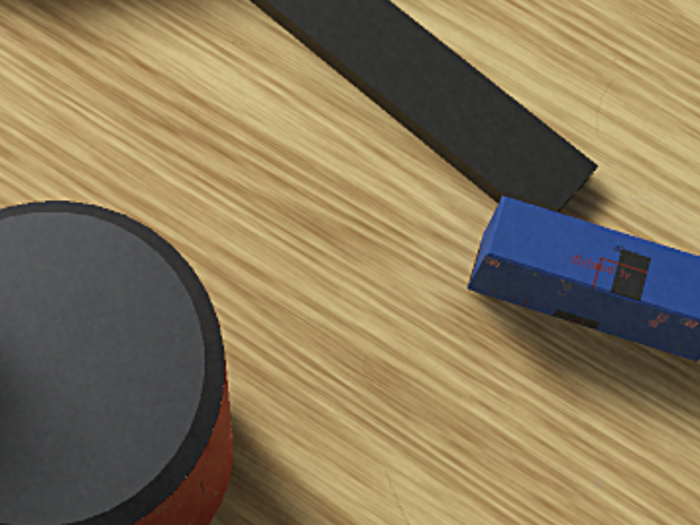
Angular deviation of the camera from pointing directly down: 18 degrees
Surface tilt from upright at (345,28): 90 degrees
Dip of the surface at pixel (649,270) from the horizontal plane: 0 degrees
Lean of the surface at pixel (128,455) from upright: 90 degrees
